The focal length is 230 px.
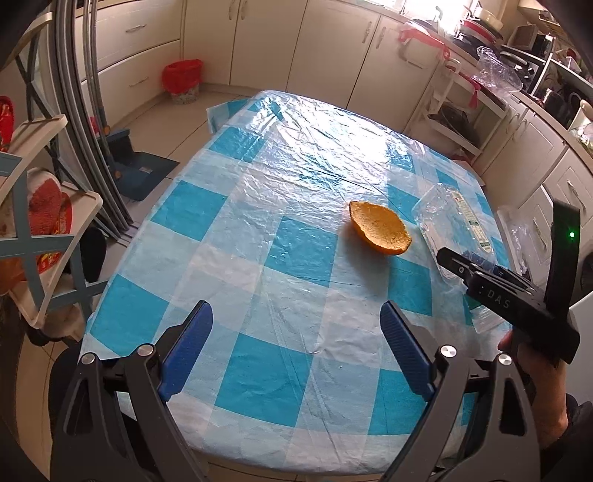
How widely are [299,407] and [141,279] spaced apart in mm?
150

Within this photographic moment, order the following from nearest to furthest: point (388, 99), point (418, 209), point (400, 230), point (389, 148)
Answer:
point (400, 230) < point (418, 209) < point (389, 148) < point (388, 99)

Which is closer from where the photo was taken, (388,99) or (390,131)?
(390,131)

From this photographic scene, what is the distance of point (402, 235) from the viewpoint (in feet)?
0.676

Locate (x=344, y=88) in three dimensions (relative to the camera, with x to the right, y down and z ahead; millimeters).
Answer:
(277, -846, 1036)

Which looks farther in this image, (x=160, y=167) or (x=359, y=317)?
(x=160, y=167)

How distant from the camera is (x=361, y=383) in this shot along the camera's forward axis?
14.1cm

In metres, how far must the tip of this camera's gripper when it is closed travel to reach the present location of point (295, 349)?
0.045

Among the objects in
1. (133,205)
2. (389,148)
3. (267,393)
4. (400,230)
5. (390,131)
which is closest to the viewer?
(267,393)

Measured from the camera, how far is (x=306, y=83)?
106.9cm

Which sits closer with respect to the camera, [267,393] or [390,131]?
[267,393]

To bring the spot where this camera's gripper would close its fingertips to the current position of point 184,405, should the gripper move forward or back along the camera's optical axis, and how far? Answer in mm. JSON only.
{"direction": "back", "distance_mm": 23}

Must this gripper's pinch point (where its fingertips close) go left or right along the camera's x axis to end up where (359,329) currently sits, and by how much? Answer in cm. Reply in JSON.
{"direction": "right", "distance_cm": 5.1}

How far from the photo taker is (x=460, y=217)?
7.19 inches

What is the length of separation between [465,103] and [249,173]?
50.65 inches

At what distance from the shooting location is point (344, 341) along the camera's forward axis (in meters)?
0.158

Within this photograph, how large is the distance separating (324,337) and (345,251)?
82 millimetres

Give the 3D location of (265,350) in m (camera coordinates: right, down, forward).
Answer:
(-0.020, 0.075, 0.144)

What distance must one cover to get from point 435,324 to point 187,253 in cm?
23.3

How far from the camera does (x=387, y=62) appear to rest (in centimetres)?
83.3

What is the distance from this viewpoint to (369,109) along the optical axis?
3.610 feet

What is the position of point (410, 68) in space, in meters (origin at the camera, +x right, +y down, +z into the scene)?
(0.600, -0.891, 0.813)

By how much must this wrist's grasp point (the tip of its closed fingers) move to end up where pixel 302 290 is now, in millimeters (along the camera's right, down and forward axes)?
(7, 4, 45)

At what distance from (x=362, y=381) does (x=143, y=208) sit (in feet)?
2.634

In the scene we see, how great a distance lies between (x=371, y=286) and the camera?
0.625ft

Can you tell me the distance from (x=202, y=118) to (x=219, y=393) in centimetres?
123.3

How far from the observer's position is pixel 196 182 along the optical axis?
0.211m
